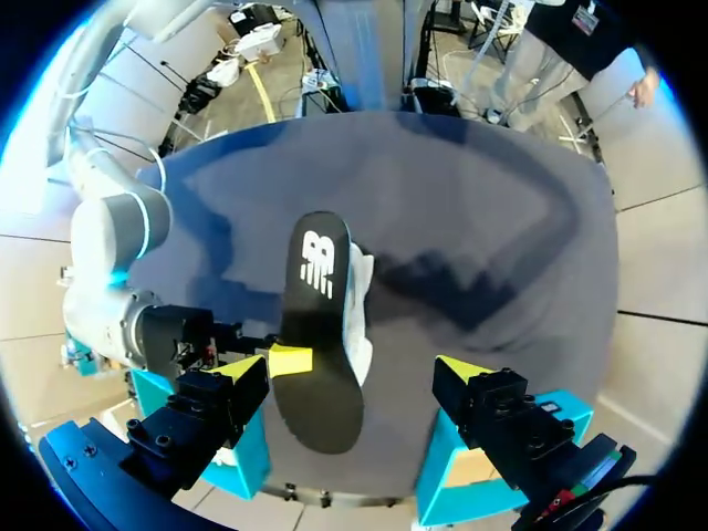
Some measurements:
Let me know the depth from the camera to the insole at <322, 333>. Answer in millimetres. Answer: It's roughly 201 millimetres from the lens.
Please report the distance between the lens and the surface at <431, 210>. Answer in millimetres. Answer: Approximately 423 millimetres.
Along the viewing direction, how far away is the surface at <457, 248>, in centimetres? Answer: Around 41.5 centimetres.
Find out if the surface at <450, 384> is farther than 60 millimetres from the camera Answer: Yep
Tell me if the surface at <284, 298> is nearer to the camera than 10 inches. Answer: Yep
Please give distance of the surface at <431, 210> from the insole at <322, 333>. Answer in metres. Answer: Around 0.334 metres, point to point.
